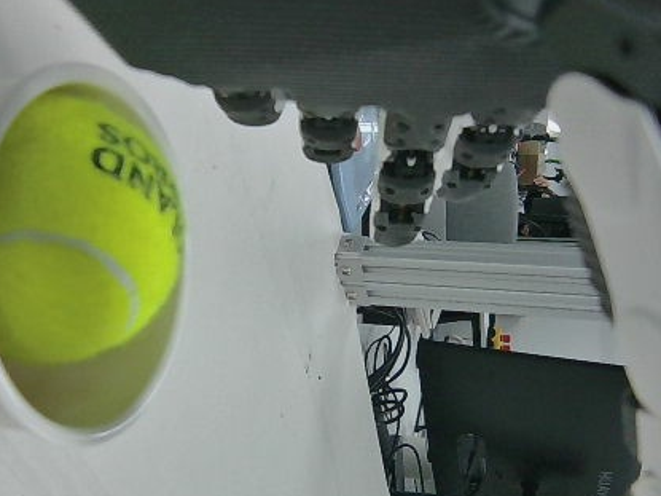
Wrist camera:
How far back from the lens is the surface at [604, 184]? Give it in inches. Approximately 3.2 in
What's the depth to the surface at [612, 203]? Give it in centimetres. Approximately 8.2 cm
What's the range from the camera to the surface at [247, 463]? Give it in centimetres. Approximately 48.1 cm
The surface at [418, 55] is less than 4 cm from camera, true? No
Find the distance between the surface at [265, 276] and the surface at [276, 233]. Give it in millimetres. Approximately 36 mm
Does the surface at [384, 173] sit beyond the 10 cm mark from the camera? Yes
